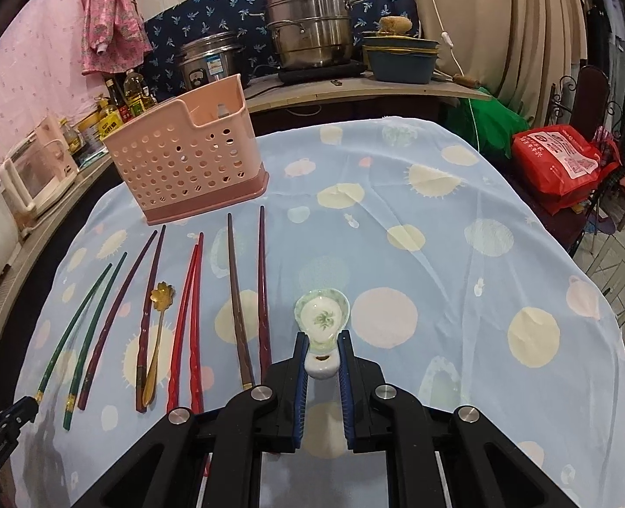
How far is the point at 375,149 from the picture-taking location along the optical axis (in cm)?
34.3

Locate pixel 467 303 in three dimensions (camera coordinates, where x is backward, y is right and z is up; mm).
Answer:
(-169, 111, -34)

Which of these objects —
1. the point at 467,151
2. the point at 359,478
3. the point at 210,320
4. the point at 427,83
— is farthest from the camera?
the point at 427,83

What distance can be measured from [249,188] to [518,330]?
0.31 m

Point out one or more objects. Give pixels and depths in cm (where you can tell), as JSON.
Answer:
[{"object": "white ceramic spoon", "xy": [322, 315], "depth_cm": 14.5}, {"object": "red bag", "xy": [562, 160]}]

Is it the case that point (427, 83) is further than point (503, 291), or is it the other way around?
point (427, 83)

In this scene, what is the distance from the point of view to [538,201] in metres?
0.64

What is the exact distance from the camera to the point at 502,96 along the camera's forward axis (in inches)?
34.05

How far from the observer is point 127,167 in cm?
27.3

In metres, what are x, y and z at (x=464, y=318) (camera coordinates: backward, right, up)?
(-0.162, 0.105, -0.043)

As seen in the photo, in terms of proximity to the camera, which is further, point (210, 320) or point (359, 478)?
point (210, 320)

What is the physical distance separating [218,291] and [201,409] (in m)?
0.10

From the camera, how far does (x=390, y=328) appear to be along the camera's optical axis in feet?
0.56

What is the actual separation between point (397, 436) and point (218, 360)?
0.529ft

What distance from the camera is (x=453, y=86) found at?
62.2 cm

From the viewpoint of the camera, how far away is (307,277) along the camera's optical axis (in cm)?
21.6

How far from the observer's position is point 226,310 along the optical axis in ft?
0.69

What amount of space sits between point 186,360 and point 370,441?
17.5 centimetres
